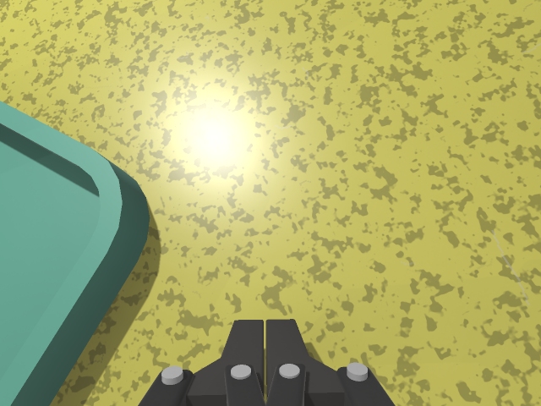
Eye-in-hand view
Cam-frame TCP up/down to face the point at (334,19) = up
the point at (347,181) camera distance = 5.2 in
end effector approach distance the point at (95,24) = 3.3 in
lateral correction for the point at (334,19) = right
